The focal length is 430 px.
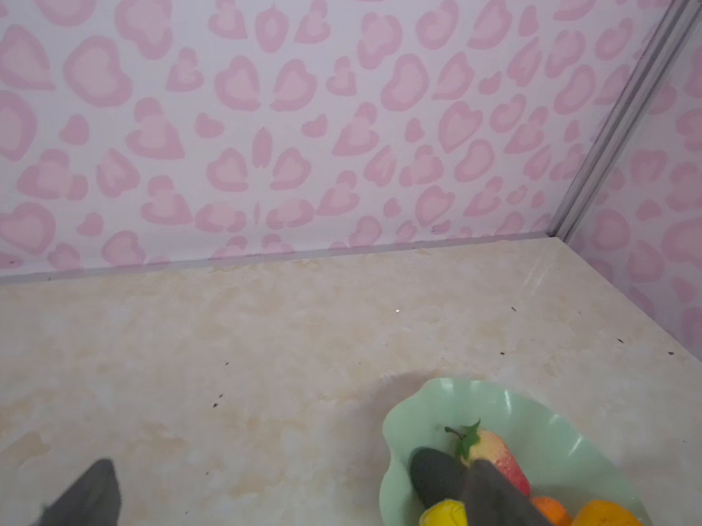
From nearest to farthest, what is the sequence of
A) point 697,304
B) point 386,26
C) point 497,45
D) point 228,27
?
point 228,27 < point 386,26 < point 497,45 < point 697,304

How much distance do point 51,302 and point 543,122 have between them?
0.768 m

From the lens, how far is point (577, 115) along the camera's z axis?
753 mm

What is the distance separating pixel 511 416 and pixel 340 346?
0.651 feet

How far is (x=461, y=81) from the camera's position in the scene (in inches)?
24.74

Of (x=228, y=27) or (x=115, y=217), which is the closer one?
(x=228, y=27)

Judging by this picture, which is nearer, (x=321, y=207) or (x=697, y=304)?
(x=321, y=207)

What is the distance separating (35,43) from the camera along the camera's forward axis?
1.307 ft

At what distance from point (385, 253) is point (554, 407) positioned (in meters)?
0.297

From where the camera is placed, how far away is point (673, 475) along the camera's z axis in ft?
1.728

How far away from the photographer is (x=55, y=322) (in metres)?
0.475

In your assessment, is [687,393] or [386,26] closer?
[386,26]

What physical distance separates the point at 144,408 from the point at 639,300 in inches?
31.45

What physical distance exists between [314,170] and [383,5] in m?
0.217

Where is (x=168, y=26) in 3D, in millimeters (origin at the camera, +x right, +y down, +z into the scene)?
(-204, -246, 440)

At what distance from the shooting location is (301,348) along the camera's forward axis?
533mm

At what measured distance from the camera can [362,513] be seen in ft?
1.347

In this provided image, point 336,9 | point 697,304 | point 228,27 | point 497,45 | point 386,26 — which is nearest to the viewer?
point 228,27

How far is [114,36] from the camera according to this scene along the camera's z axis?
42.5cm

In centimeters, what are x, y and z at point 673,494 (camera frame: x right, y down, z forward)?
(32.6, 22.1, 50.8)

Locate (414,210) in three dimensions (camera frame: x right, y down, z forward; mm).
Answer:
(100, -84, 744)

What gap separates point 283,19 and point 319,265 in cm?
32.1

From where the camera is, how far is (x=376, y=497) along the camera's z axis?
0.425m
